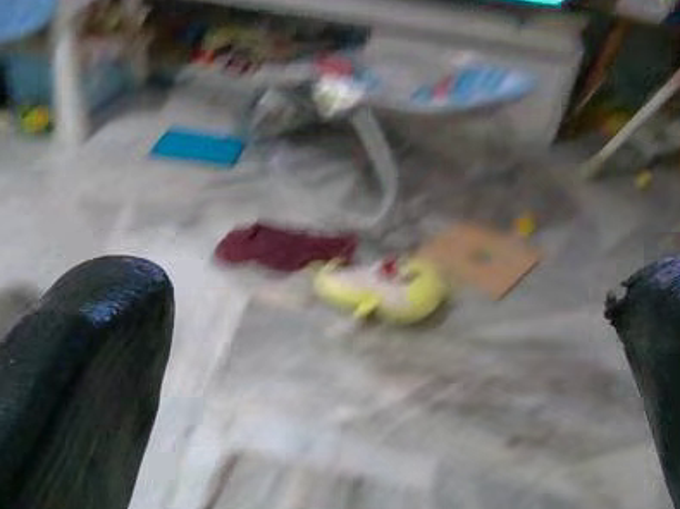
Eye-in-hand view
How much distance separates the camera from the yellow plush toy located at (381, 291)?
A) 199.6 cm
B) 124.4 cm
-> B
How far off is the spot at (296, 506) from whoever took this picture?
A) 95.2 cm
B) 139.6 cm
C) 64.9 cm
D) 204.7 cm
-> A
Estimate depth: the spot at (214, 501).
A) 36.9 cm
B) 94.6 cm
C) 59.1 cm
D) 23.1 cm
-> B
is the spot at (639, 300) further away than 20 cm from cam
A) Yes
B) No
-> B
